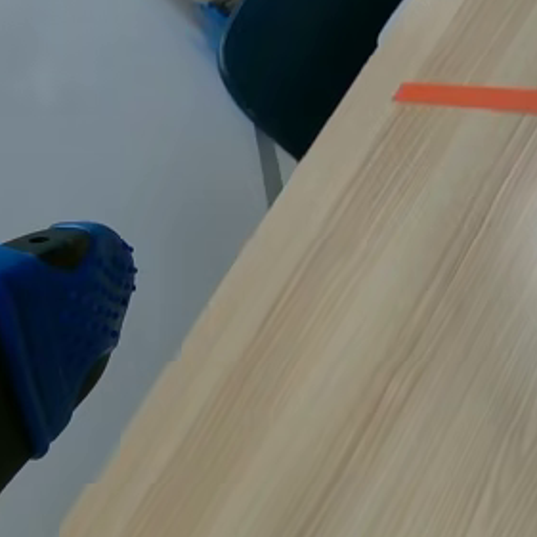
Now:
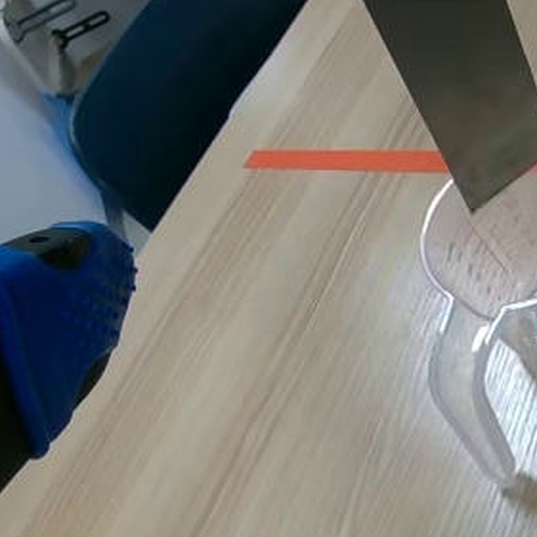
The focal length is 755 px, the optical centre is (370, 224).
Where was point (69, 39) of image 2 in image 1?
out of view
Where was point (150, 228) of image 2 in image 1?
[297, 158]
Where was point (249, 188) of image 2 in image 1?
[398, 123]
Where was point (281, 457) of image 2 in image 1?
[422, 415]
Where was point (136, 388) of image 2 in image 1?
[280, 325]
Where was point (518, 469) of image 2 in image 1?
out of view
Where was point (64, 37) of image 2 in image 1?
out of view
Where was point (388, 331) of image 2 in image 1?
out of view
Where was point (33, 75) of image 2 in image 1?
out of view
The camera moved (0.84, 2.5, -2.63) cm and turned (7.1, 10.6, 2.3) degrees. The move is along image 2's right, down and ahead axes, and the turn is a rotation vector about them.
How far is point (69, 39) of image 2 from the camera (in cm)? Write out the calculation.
Same point in image 1: out of view, so can't triangulate
Depth ≈ 253.1 cm
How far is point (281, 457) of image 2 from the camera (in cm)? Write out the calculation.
Same point in image 1: (422, 415)
Lens distortion: small
With the camera's turn undone = (422, 415) rotated by (-7.1, -10.6, -2.3) degrees = (291, 520)
Disparity in y = 520 − 457 = 63 px
Pixels from centre = 520 − 224 = 296 px
Depth = (focal length × move down − pixels from centre × move ahead) / disparity = (755 × 2.5 − 296 × (-2.63)) / 63 = (1887.5 − (-778.48)) / 63 = 2665.98 / 63 = 42.3 cm
